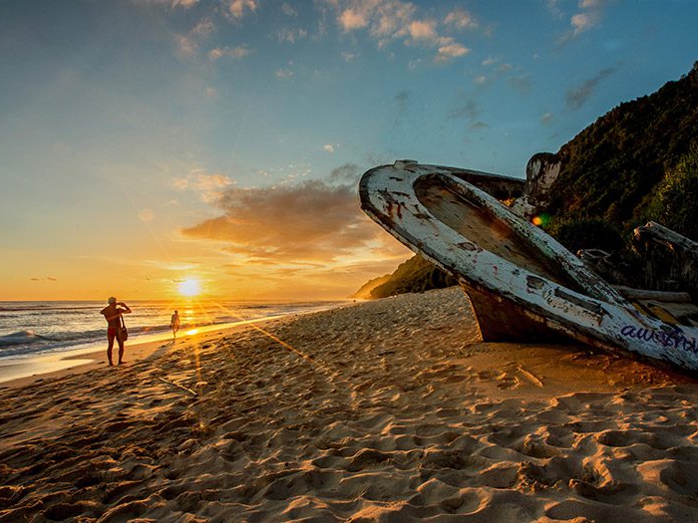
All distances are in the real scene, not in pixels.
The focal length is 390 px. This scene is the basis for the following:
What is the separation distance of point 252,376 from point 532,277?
4.06 m

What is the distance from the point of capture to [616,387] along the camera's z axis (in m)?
3.27

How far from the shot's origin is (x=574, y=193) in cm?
2530

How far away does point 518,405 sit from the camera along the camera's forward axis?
10.1ft

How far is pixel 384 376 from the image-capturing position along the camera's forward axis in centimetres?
462

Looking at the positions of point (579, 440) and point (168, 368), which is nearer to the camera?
point (579, 440)

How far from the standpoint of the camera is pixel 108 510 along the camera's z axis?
221 cm

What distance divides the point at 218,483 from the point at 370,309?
1494cm

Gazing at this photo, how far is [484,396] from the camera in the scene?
3392 mm

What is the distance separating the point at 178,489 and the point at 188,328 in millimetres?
17904

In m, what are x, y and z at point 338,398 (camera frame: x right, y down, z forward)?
(-0.11, 1.40, 3.97)

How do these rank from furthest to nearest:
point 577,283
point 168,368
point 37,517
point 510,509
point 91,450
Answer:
point 168,368, point 577,283, point 91,450, point 37,517, point 510,509

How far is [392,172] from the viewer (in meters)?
4.68

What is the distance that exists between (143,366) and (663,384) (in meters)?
8.33

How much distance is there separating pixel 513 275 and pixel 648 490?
67.2 inches

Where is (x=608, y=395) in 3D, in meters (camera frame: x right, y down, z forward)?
(2.01, 1.04, 3.09)

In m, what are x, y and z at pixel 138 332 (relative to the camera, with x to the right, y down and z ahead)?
(-9.91, 3.33, 18.14)

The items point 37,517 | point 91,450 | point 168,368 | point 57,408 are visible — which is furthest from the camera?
point 168,368

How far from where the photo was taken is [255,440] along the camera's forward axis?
3.08 meters

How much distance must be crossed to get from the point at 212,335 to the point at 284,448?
1197cm

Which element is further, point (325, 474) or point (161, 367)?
point (161, 367)

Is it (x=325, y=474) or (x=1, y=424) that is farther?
(x=1, y=424)

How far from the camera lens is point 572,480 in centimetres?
191
